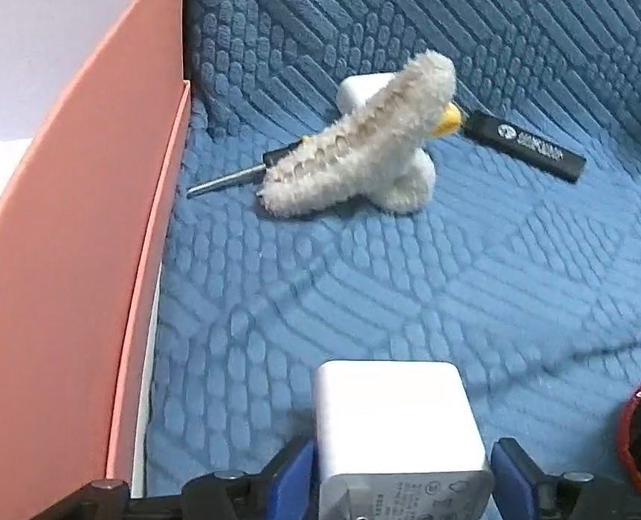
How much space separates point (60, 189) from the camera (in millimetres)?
128

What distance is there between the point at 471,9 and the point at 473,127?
0.079 meters

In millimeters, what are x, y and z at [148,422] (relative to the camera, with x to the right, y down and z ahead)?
(-68, 60, 202)

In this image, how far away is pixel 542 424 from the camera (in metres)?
0.205

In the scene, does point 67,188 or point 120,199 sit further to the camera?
point 120,199

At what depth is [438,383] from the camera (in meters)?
0.158

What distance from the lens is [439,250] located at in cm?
27.4

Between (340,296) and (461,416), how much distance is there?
0.109 meters

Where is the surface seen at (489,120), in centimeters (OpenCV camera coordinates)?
(11.0, -9.5, 35.6)

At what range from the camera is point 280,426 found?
19.9 cm

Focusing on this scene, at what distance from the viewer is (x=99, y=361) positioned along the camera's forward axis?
0.158 m

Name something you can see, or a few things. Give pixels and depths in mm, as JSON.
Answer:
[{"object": "black USB stick", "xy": [524, 147], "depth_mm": 341}, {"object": "white wall charger", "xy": [398, 440], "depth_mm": 139}, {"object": "pink open box", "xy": [56, 270], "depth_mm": 126}, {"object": "blue quilted seat cushion", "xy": [479, 299], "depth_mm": 253}, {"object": "screwdriver", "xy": [227, 180], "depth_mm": 297}, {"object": "fluffy white sock", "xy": [360, 151], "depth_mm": 266}]

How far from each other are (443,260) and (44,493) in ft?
0.693

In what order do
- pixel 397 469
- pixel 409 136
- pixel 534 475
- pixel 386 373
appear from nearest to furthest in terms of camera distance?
pixel 534 475, pixel 397 469, pixel 386 373, pixel 409 136

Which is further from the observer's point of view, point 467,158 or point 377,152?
point 467,158

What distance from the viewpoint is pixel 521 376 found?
21.9 centimetres

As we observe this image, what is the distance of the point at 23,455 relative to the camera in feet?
0.318

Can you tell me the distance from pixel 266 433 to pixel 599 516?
5.44 inches
